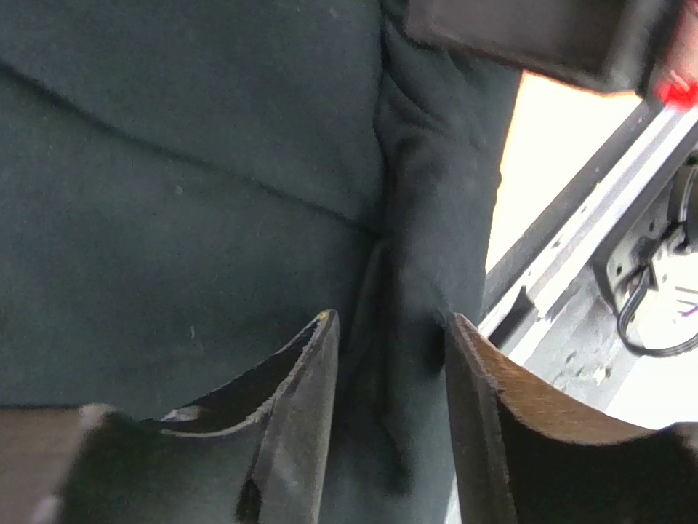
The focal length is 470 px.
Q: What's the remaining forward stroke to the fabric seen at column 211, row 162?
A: Something like 3 cm.
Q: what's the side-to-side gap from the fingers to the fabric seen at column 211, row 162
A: My estimate is 5 cm to the left.
